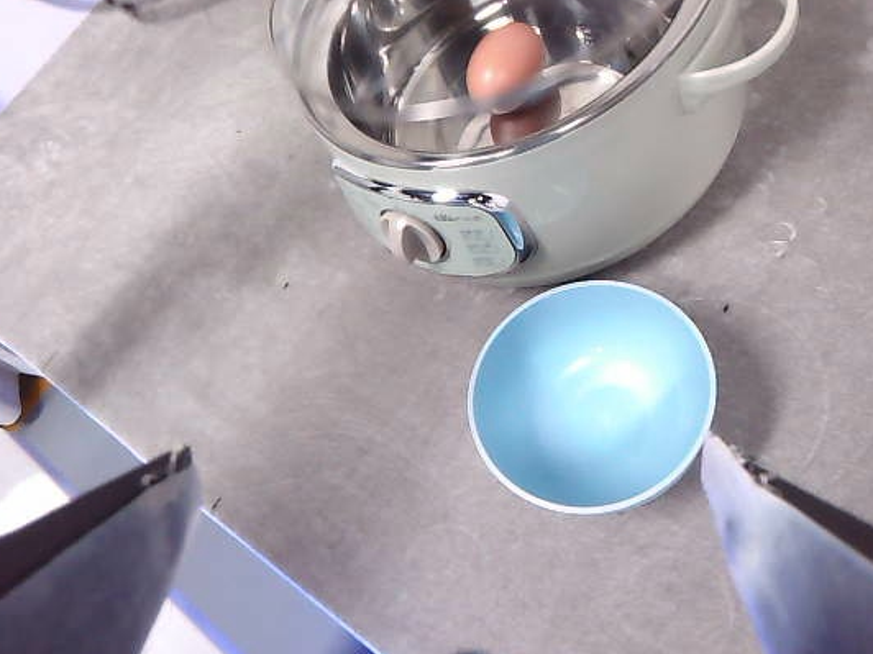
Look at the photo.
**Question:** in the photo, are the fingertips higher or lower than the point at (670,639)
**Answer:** higher

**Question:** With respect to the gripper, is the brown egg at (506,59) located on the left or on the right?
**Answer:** right

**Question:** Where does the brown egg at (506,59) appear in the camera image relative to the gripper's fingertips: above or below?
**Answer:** above

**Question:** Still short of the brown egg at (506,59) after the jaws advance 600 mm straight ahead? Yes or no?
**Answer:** no

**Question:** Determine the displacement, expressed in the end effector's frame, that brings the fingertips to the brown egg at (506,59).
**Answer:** right 28 mm; up 60 mm; forward 342 mm

